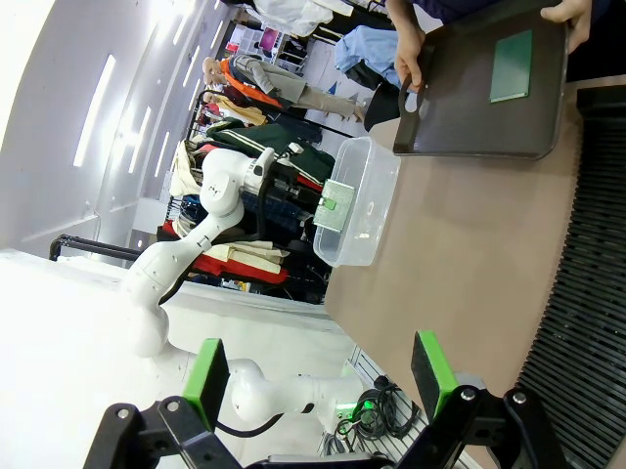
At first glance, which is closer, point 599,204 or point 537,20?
point 599,204

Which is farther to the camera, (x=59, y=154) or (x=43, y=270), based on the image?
(x=59, y=154)

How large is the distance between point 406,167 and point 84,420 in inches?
64.36

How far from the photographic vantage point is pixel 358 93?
348.2 centimetres

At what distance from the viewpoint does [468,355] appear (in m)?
0.520

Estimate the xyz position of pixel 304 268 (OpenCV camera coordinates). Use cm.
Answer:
(-6.1, 18.1, 238.8)

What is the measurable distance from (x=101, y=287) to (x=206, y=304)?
25.05 inches

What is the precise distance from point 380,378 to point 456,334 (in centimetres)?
44.0

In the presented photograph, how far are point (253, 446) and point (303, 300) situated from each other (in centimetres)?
137.5

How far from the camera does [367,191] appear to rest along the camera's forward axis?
0.810 m

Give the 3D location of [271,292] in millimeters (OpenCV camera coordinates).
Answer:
(-300, 364, 2489)

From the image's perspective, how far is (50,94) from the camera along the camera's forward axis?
2.196 metres

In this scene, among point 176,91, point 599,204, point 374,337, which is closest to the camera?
point 599,204

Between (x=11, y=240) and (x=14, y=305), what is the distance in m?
1.623

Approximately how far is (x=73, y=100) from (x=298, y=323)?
283.9 centimetres

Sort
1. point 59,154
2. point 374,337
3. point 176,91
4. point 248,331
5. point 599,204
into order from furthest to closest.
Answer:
1. point 176,91
2. point 59,154
3. point 248,331
4. point 374,337
5. point 599,204

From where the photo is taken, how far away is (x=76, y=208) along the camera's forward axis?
316.2 cm

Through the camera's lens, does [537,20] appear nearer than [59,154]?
Yes

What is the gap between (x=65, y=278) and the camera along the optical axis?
1256 millimetres

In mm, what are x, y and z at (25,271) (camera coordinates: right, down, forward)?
(-1267, 131, 1189)

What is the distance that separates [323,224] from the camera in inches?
35.76

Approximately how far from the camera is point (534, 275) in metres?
0.435

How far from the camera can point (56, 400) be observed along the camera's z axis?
1.168 meters
